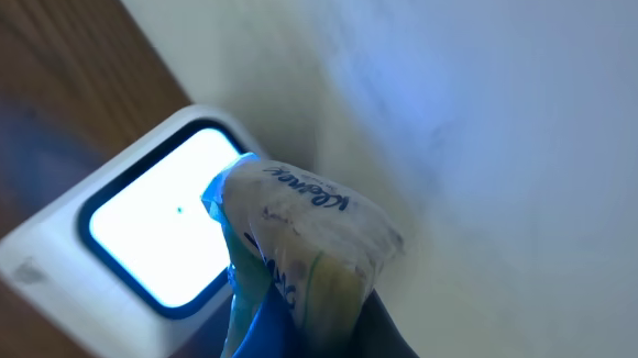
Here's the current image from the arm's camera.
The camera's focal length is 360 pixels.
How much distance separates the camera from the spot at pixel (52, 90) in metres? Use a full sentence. The z-distance from the camera to the spot at pixel (52, 90) is 0.211 metres.
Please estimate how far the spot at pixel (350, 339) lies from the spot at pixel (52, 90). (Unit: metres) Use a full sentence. From the spot at pixel (350, 339) to the spot at pixel (52, 90) it is 0.239 metres.
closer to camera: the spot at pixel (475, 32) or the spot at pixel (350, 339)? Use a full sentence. Between the spot at pixel (475, 32) and the spot at pixel (350, 339), the one closer to the camera is the spot at pixel (350, 339).
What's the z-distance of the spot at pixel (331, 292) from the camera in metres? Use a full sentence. The distance from the camera to the spot at pixel (331, 292) is 0.070 metres.
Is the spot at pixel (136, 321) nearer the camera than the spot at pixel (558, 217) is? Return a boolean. True
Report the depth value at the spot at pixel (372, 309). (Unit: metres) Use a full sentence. The camera is separated from the spot at pixel (372, 309) by 0.071 metres.
